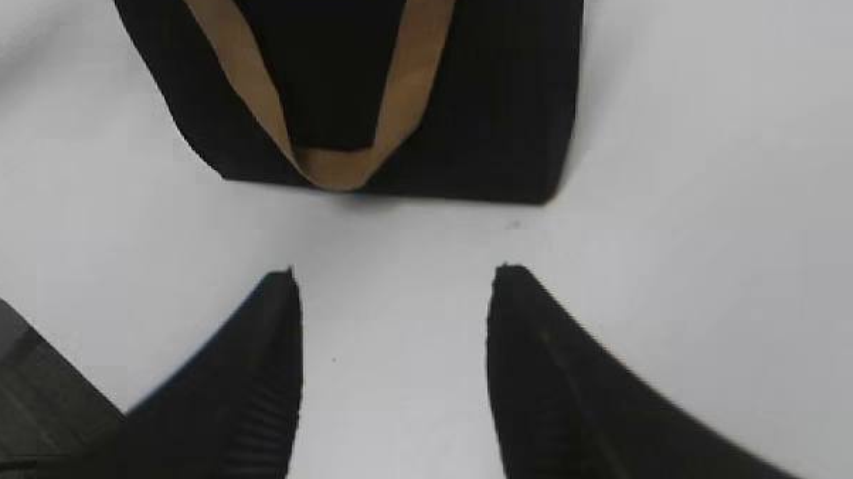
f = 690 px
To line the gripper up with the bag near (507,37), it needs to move 0.06 meters to the right.
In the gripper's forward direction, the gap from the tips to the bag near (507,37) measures 0.25 meters.
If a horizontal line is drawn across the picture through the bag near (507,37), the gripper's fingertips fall below it.
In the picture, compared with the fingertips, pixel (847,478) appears lower.
